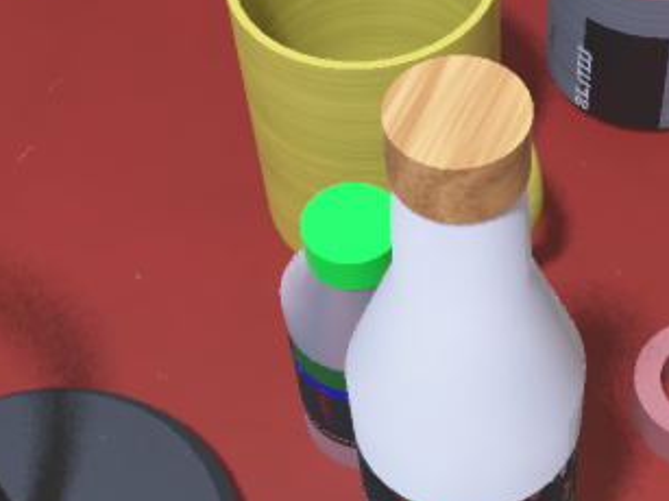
[request] Please compute the straight-line distance between the mug at (354, 3) and point (408, 345). Tell me briefly.
[reply] Around 10 in.
[request] what is distance between point (469, 312) and point (18, 491)
Tell me briefly.
[reply] About 9 in, straight-line.
[request] Estimate the distance that separates point (190, 107) and point (480, 83). Tell me briefly.
[reply] About 13 in, straight-line.
[request] Looking at this photo, what's the depth of the mug at (354, 3)? Tell me briefly.
[reply] About 22 in from the camera.
[request] Is point (469, 312) more in the foreground than point (18, 491)?
[reply] yes
[request] camera to point (190, 107) distance pls
Tell me briefly.
[reply] About 24 in.
